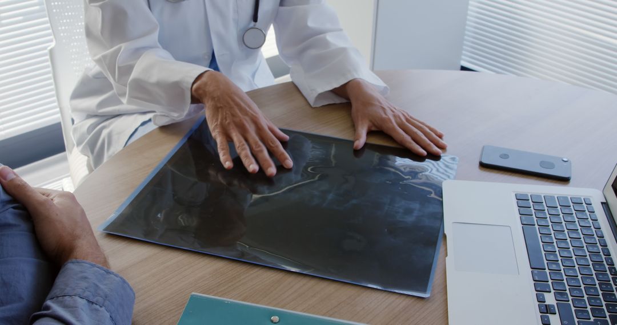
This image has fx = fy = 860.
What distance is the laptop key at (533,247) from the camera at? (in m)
Roughly 1.094 metres.
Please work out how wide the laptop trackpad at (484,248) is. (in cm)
Close to 8.5 centimetres.
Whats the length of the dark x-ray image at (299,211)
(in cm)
Around 42.2 centimetres, longest side.
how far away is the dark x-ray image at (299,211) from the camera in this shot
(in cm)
The camera is 115.6 centimetres from the dark x-ray image at (299,211).
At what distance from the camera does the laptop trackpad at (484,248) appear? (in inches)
The camera is 43.4 inches from the laptop trackpad at (484,248).
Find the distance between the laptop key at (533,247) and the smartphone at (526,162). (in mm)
Just about 193 millimetres.
